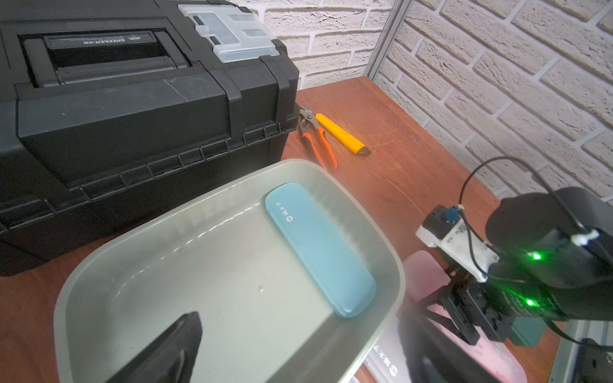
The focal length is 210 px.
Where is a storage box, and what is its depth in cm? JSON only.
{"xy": [135, 123], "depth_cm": 20.2}
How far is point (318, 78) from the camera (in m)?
0.62
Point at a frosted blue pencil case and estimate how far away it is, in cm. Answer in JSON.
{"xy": [333, 264], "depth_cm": 32.5}
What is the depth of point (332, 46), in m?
0.57
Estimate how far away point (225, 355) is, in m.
0.25
